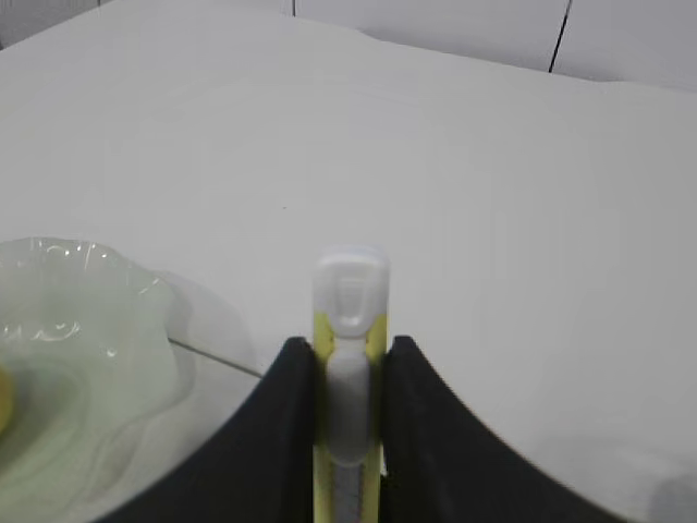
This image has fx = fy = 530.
Distance from camera to pixel column 186, row 191: does it exceed 100 centimetres? Yes or no?
=> No
Say the depth of the yellow knife located at column 349, row 381. Answer in centimetres.
=> Its depth is about 10.8 centimetres.
Can you measure pixel column 186, row 191 to the yellow knife located at column 349, row 381 (centimetres)?
=> Estimated: 44.2 centimetres.
Can you tell how far pixel column 209, row 316 is from the camera (centimetres)?
=> Close to 40.0 centimetres.
In three-dimensional space, how far apart are pixel column 209, row 316 and pixel column 471, row 52 (centimetres)?
=> 56.9 centimetres
Has pixel column 335, row 487 got more than 7 centimetres of space between it and the camera? Yes or no?
=> Yes
Please tell me the depth of pixel column 198, row 205 as seen from the camera. Answer in centimetres.
=> That's 49.8 centimetres.
